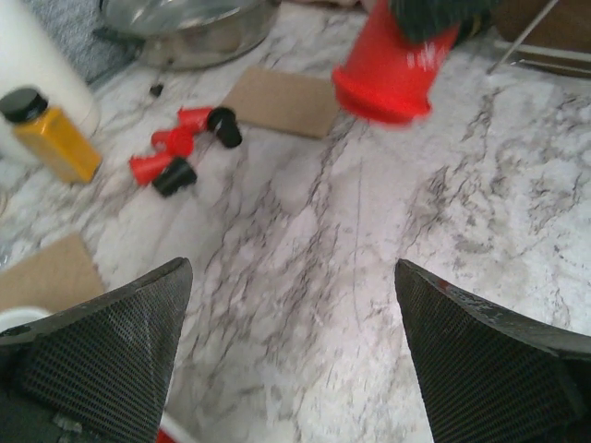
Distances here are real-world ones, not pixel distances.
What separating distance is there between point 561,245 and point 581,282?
0.115 ft

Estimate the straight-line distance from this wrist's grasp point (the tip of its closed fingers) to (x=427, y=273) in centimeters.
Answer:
5.8

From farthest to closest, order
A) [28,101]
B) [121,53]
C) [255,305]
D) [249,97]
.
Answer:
[121,53] > [249,97] > [28,101] > [255,305]

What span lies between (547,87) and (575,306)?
26.9 cm

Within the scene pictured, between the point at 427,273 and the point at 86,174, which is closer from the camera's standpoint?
the point at 427,273

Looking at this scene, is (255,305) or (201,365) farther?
(255,305)

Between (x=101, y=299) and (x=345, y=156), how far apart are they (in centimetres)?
32.7

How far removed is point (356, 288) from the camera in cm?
30.9

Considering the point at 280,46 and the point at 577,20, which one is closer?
the point at 577,20

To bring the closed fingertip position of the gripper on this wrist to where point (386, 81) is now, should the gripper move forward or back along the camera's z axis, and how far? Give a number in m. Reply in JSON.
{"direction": "back", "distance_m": 0.040}

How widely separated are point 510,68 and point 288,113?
277mm

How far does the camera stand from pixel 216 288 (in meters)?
0.326

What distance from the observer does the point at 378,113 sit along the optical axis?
0.115m

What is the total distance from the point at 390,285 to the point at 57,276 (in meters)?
0.312

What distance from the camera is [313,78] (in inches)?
18.20

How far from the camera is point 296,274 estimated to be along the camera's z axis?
323 mm

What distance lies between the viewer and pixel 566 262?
0.297 metres

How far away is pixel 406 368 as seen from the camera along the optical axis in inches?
10.58

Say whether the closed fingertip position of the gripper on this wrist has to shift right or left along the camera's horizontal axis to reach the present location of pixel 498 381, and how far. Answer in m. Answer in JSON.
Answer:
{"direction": "right", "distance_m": 0.048}

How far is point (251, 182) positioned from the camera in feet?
1.280

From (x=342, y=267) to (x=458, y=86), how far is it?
0.279m

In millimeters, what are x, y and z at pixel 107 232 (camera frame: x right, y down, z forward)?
(-198, 10, 378)

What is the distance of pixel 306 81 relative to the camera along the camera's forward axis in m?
0.460

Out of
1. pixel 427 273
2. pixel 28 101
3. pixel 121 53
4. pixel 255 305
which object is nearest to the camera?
pixel 427 273

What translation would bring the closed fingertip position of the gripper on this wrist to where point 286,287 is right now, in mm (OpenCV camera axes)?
(-1, 39, 168)

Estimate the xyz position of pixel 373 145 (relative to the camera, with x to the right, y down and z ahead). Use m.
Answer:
(0.086, -0.085, 0.396)

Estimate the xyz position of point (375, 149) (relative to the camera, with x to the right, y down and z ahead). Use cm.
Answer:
(8.7, -8.0, 39.3)
